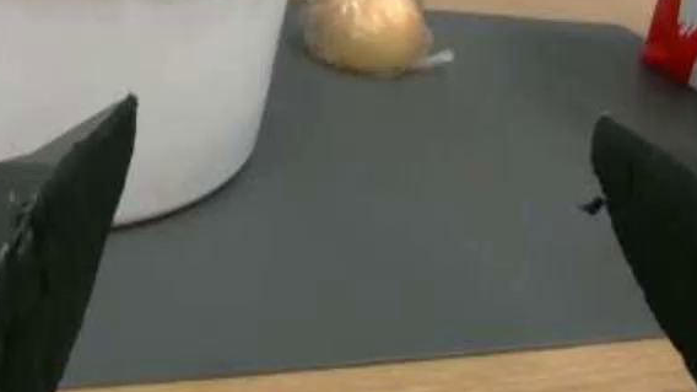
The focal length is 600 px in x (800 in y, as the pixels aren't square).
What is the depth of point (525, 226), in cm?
35.3
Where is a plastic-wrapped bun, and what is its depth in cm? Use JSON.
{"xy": [363, 23], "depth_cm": 43.6}
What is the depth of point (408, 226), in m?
0.333
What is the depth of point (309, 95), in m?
0.440
